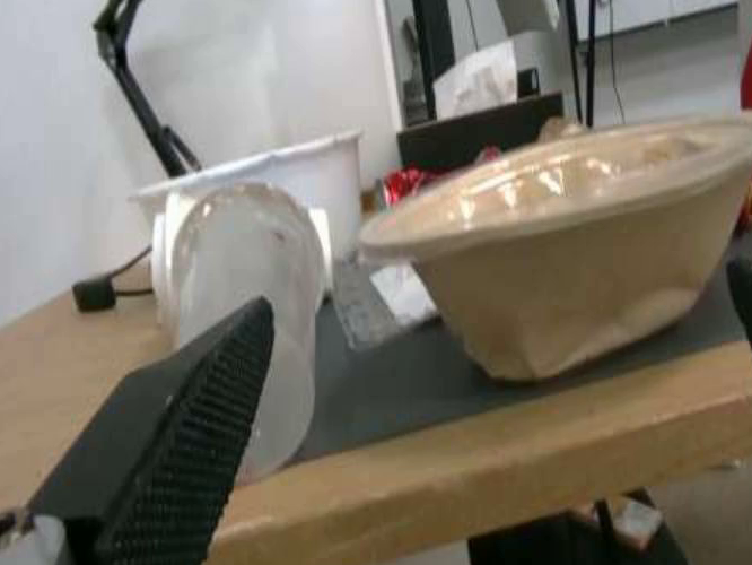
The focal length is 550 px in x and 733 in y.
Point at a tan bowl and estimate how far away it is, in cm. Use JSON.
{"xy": [569, 245], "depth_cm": 21.1}
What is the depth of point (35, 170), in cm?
79.2
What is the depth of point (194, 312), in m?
0.233
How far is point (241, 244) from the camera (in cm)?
27.4
